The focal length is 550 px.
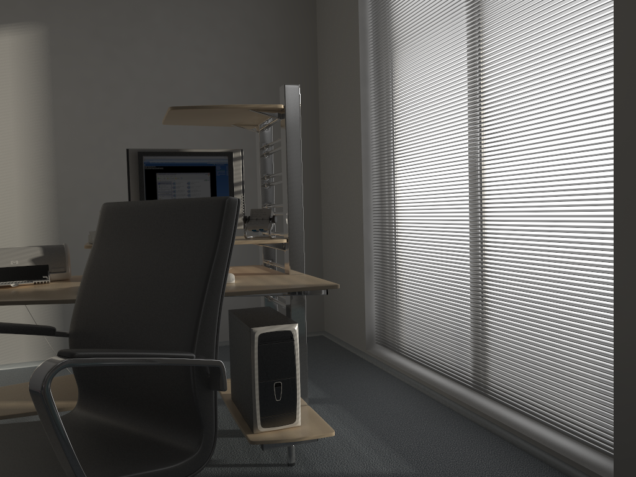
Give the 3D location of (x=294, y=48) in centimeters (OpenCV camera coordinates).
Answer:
(-18, -150, 435)

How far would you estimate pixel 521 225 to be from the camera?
7.75 ft

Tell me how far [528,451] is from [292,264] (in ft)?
4.08

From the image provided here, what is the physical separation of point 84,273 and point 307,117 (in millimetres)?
3158

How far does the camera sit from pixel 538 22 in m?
2.22

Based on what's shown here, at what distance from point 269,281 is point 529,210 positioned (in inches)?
44.6

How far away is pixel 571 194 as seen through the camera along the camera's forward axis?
2.09 metres

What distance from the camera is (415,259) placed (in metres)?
3.24

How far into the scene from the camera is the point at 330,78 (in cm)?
418

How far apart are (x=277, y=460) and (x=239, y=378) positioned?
0.38 meters

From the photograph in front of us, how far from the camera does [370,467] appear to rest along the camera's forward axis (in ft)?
7.07

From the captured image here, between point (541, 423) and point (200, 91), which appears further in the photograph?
point (200, 91)

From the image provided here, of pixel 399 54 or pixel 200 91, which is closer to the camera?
pixel 399 54

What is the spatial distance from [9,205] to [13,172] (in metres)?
0.22

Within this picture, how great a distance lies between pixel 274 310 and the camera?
8.24ft

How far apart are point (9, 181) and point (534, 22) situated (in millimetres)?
3329

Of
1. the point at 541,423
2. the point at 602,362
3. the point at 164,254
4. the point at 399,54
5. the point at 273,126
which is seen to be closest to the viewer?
the point at 164,254

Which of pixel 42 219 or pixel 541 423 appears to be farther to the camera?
pixel 42 219

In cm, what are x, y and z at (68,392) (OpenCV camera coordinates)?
(-104, 64, 229)

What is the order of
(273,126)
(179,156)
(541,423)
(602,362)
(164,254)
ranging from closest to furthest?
(164,254) < (602,362) < (541,423) < (179,156) < (273,126)

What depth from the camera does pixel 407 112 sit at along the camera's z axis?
329 cm

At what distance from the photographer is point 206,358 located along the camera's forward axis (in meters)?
1.17

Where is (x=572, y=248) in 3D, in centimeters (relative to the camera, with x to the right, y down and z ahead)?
(97, 4, 210)
